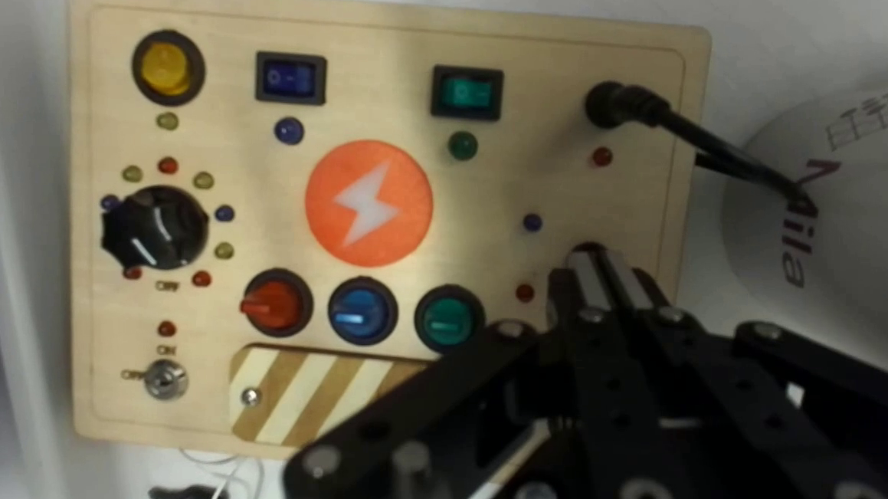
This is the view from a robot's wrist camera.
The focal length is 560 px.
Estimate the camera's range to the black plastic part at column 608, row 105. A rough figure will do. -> Roughly 155 mm
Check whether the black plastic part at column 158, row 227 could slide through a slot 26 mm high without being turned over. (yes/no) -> No
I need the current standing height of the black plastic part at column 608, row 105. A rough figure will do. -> Roughly 69 mm
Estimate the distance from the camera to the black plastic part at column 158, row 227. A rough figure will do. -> Roughly 166 mm
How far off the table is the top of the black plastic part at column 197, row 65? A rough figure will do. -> Roughly 26 mm
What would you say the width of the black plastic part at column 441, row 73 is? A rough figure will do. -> Roughly 14 mm
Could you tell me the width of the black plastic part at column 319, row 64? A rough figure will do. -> Roughly 15 mm
